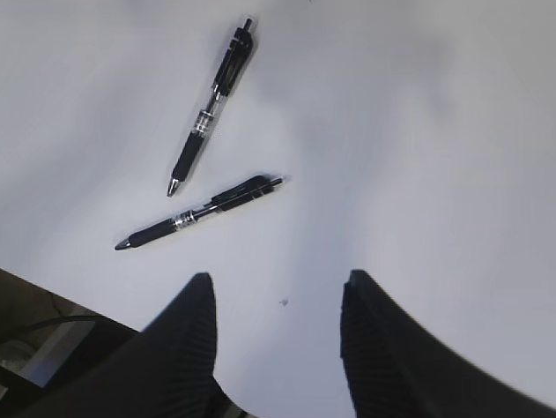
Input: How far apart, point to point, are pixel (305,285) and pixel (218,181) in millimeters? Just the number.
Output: 106
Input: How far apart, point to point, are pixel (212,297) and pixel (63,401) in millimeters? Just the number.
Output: 51
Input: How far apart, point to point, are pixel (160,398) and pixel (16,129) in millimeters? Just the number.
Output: 377
